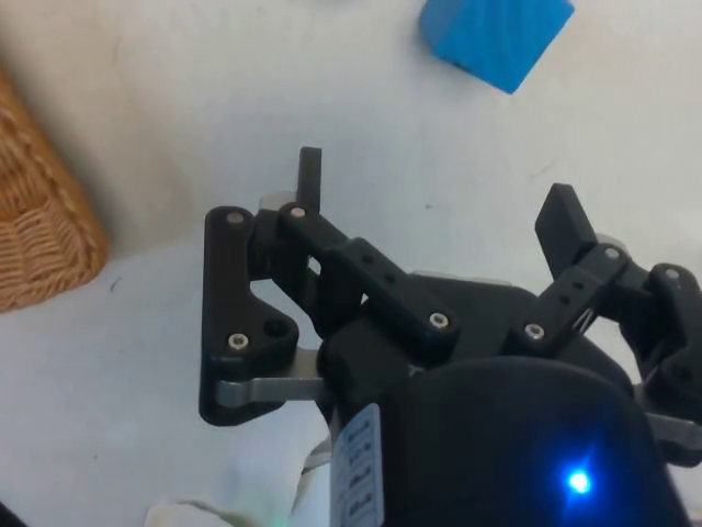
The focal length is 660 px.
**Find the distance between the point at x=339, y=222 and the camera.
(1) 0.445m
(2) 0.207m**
(1) 0.445m

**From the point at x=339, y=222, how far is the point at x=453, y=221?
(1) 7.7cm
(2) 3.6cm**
(1) 7.7cm

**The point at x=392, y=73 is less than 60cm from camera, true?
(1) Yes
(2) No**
(1) Yes

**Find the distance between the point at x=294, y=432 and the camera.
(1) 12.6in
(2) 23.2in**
(2) 23.2in

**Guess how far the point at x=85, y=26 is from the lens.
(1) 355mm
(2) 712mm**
(1) 355mm

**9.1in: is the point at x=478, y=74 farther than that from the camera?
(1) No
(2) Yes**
(2) Yes

